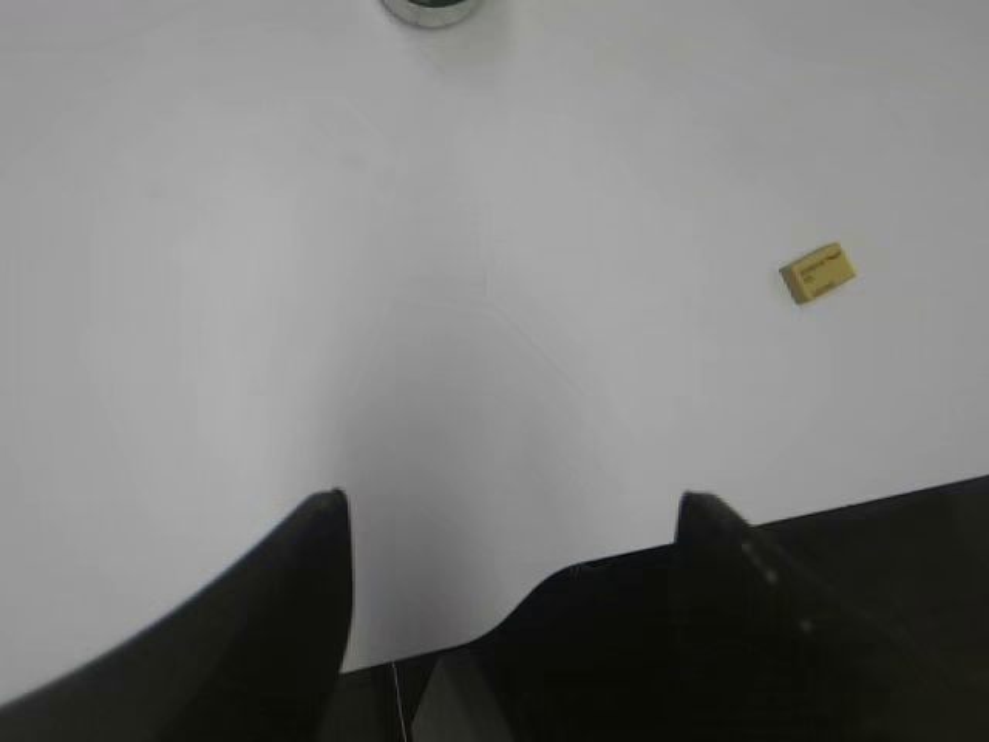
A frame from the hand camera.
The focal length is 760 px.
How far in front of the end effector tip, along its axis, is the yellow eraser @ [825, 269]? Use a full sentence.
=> The approach-axis offset between the TCP and the yellow eraser @ [825, 269] is 0.285 meters.
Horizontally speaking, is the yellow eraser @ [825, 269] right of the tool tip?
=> Yes.
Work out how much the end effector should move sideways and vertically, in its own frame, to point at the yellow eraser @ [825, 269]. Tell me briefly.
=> Move the gripper 0.168 meters right and 0.033 meters down.
